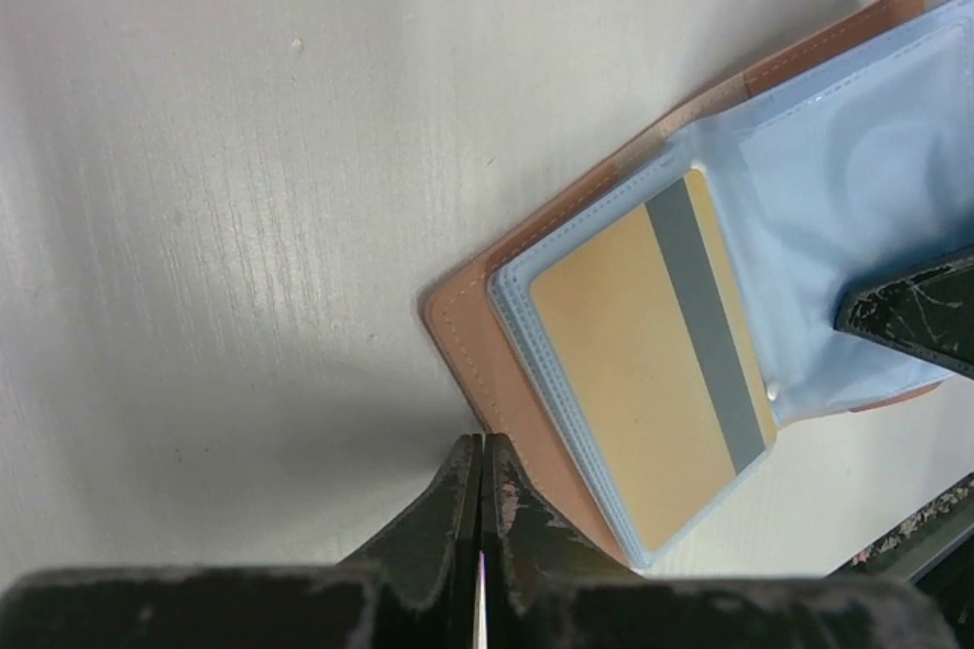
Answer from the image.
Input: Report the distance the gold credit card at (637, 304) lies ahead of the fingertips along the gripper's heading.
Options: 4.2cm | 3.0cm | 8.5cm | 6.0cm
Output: 3.0cm
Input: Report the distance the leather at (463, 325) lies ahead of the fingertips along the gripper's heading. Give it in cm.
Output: 1.6cm
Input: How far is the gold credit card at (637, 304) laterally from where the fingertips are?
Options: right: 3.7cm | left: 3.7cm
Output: right: 3.7cm
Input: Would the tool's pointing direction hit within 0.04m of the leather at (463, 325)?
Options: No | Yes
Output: Yes
